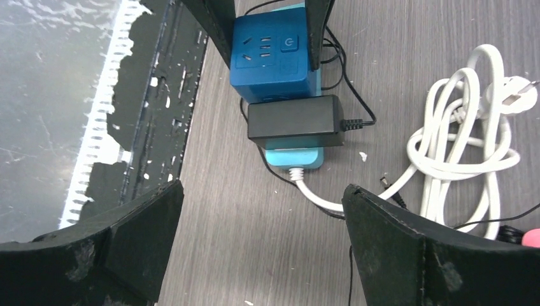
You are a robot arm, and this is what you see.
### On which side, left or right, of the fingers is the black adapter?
The black adapter? right.

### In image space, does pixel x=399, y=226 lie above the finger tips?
No.

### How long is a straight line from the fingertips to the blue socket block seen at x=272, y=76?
Roughly 9.0 cm.

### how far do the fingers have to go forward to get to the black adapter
Around 6.8 cm to go.

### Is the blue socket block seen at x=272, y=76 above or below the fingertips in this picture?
The blue socket block seen at x=272, y=76 appears above the fingertips in the picture.

